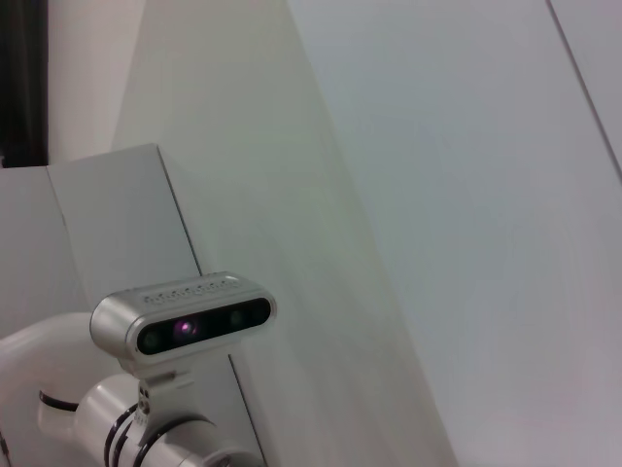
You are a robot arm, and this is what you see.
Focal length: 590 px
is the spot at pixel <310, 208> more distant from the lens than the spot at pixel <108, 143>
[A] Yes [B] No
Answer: B
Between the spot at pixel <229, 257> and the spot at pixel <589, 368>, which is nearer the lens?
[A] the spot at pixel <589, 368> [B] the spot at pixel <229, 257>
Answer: A
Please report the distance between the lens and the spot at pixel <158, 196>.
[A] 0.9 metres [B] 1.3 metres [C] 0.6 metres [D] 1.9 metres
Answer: D
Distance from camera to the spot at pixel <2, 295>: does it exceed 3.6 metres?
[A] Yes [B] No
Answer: B
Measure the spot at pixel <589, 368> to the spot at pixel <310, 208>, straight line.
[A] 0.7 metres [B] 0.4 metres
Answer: A
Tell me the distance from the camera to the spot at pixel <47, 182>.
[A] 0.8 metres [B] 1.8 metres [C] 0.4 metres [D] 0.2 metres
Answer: B
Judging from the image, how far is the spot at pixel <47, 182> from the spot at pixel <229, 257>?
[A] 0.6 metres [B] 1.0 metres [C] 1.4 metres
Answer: A
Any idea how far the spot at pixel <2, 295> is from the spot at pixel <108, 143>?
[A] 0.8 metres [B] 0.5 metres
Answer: A
